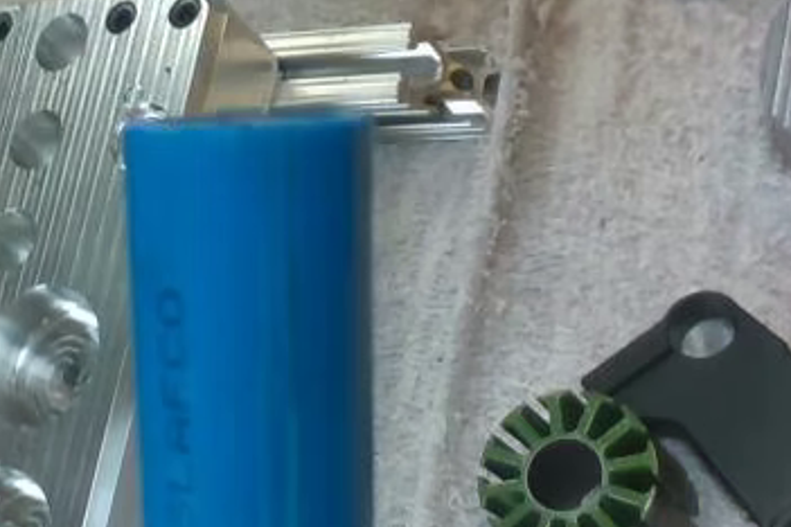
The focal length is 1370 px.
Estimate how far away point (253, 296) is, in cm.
7.5
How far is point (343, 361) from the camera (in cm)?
7.7
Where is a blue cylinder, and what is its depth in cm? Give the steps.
Location: (249, 208)
Endpoints: (145, 521), (371, 520)
Size in the image = √((371 - 145)² + (521 - 520)²) = 226 px
Actual size ≈ 1.3 cm
Distance = focal length · actual size / size in the image = 1370 · 1.3 / 226 = 7.9 cm
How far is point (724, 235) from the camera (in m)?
0.330
